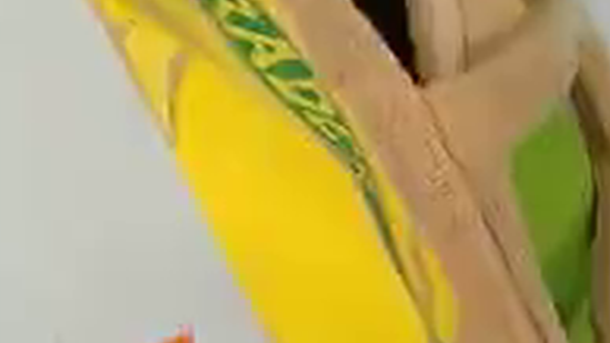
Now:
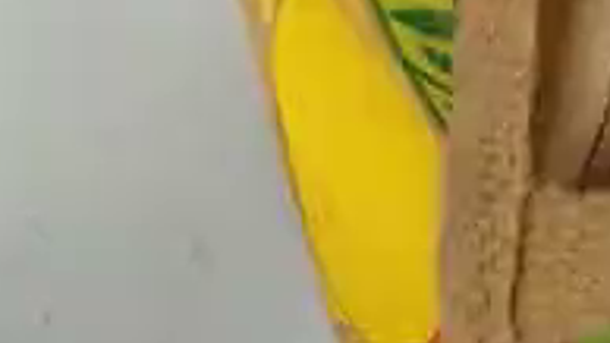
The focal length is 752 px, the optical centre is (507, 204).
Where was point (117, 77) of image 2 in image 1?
out of view
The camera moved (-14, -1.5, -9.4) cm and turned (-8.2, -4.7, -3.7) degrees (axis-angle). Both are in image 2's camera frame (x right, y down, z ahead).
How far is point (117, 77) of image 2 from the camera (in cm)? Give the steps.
Match in image 1: out of view, so can't triangulate
Estimated depth: about 51.2 cm
